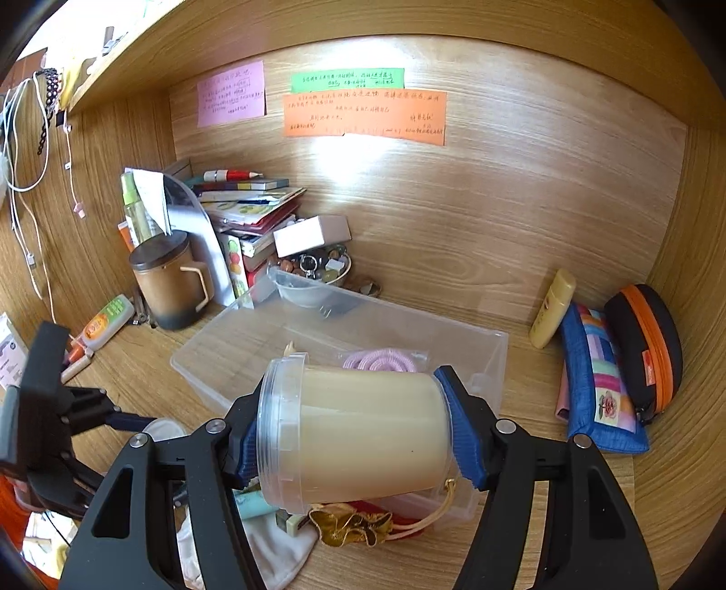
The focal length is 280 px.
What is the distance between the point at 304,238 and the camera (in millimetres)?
317

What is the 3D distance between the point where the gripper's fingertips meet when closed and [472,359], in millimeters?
165

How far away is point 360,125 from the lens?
0.929 ft

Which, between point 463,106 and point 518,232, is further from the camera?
point 518,232

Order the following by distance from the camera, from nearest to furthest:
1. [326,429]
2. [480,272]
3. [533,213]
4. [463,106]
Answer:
[326,429] < [463,106] < [533,213] < [480,272]

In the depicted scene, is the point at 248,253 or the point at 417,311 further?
the point at 248,253

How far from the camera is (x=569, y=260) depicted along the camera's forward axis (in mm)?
272

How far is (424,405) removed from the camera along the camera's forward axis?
9.1cm

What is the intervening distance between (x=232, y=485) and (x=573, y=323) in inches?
13.59

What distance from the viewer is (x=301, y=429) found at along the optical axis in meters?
0.08

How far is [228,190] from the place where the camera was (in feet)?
1.09

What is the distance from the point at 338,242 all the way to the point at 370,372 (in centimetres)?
26.6

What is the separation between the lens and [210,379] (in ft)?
0.90

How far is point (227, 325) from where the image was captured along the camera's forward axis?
10.42 inches

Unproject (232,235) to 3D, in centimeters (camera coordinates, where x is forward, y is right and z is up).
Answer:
(31.0, -15.4, 8.0)

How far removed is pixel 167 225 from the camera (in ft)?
0.78

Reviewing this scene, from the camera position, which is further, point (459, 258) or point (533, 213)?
point (459, 258)

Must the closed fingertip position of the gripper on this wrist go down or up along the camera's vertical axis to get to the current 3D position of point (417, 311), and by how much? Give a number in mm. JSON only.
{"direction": "up", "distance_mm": 28}

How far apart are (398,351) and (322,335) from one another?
101 mm

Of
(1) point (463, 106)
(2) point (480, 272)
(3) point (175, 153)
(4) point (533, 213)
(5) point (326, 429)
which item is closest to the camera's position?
(5) point (326, 429)

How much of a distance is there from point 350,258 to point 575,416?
0.34 meters

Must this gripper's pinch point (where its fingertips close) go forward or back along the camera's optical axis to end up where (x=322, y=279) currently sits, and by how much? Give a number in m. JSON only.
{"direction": "forward", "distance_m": 0.197}

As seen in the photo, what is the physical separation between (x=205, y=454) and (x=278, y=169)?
381 millimetres

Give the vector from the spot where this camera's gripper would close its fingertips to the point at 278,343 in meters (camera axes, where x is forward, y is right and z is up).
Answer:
(0.191, -0.095, -0.013)

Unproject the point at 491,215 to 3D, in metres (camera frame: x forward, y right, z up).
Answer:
(0.290, 0.155, 0.100)

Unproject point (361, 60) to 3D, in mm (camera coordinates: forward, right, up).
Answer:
(228, 3, 271)

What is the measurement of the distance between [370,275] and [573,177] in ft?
0.99
